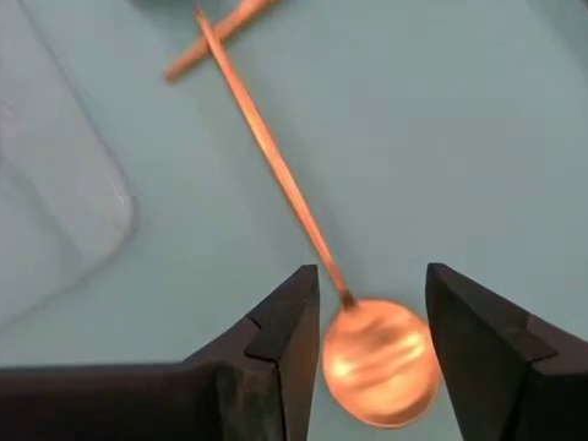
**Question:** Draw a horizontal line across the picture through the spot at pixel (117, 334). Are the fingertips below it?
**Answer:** no

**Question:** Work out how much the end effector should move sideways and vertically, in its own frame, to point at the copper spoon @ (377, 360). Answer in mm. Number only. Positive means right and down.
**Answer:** 11, 65

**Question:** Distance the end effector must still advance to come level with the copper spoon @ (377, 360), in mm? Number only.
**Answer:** 47

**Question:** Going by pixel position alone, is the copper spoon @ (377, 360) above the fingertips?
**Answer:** no

